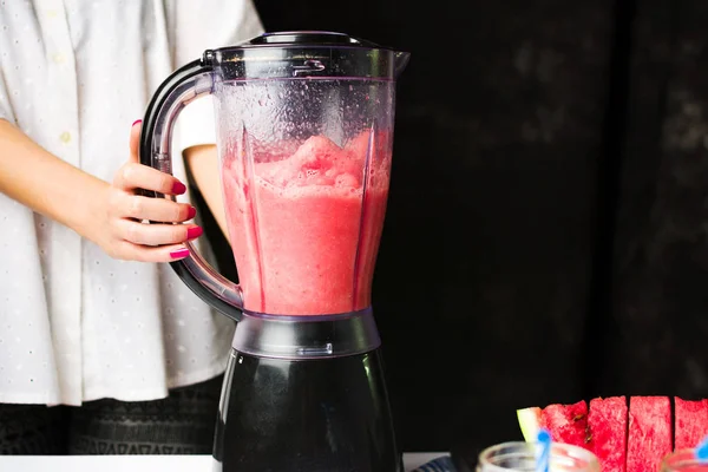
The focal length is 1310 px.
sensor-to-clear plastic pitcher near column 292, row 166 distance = 39 in
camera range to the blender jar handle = 41 in
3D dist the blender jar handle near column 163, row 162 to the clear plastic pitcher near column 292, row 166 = 4 in
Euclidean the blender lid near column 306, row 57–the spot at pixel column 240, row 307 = 8 in
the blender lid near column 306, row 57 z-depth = 38 in
